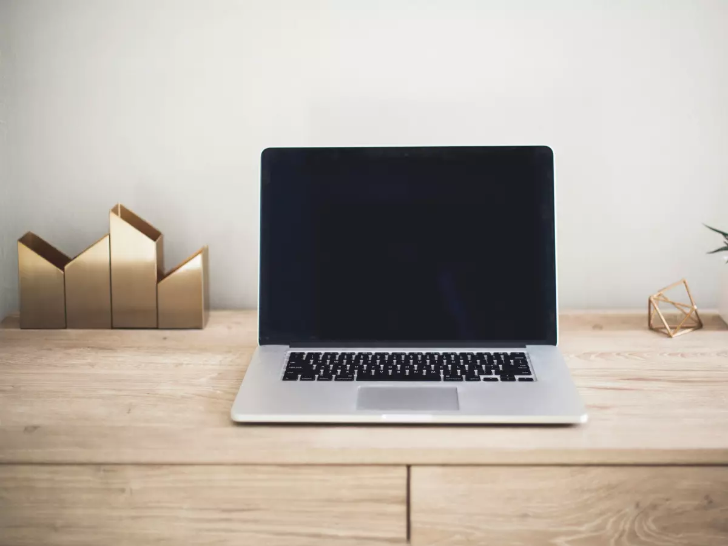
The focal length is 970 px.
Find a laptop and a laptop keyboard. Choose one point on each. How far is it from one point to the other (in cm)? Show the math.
Laptop: at (409, 288), depth ≈ 116.8 cm
Laptop keyboard: at (407, 367), depth ≈ 109.9 cm
Difference across the image ≈ 8.8 cm
Depth difference = 116.8 − 109.9 = 6.9 cm
Straight-line distance = √(difference across the image² + depth difference²) = √(8.8² + 6.9²) = 11.2 cm
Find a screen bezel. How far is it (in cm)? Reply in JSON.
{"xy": [404, 150], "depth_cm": 116.3}
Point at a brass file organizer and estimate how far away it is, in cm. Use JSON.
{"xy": [112, 281], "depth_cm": 123.9}
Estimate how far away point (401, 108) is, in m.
1.284
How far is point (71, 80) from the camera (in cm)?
127.8
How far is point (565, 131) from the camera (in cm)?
128.8
